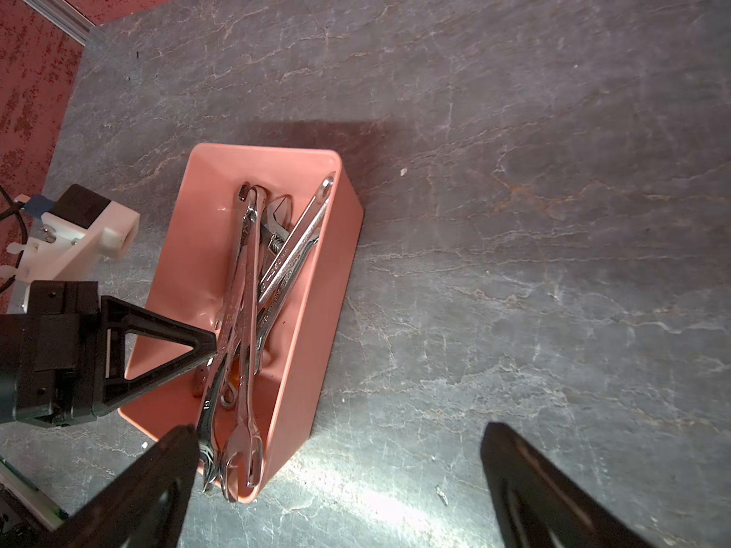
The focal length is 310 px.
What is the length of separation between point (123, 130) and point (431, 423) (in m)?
0.59

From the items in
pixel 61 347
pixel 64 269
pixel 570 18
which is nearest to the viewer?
pixel 61 347

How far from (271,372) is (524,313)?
0.23 metres

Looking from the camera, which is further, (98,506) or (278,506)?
(278,506)

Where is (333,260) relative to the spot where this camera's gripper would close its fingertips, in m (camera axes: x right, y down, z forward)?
(-0.018, -0.059, 0.149)

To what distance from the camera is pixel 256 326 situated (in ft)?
0.88

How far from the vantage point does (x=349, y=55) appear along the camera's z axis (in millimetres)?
336

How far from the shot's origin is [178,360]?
8.28 inches

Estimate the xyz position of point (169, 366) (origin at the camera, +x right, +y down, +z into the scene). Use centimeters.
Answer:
(-14.0, 6.1, 20.6)

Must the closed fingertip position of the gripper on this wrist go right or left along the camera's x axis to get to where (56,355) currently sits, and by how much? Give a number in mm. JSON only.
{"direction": "left", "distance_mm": 162}

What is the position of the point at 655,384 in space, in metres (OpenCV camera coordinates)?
(0.183, 0.066, 0.217)

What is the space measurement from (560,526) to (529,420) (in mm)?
188

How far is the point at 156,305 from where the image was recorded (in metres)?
0.26

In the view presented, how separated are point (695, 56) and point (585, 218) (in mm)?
128

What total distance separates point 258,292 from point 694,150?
1.129 feet

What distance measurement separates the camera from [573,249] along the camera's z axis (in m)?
0.24

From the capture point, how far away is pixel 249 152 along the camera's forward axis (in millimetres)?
257

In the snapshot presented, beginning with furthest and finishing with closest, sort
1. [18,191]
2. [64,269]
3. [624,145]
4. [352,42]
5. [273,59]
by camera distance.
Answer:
[18,191] → [273,59] → [352,42] → [624,145] → [64,269]

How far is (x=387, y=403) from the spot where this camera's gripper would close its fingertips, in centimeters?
17.8

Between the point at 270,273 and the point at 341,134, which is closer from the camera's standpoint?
the point at 270,273

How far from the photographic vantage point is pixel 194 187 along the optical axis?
0.27m

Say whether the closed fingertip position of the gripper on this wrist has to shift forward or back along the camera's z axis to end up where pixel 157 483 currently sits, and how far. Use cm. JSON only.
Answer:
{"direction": "back", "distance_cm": 2.4}

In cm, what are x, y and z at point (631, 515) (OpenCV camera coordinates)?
(16.2, 13.9, 21.0)

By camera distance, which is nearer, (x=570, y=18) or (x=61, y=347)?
(x=61, y=347)

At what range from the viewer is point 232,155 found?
265mm

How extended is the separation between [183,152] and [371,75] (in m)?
0.27

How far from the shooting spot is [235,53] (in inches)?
15.67
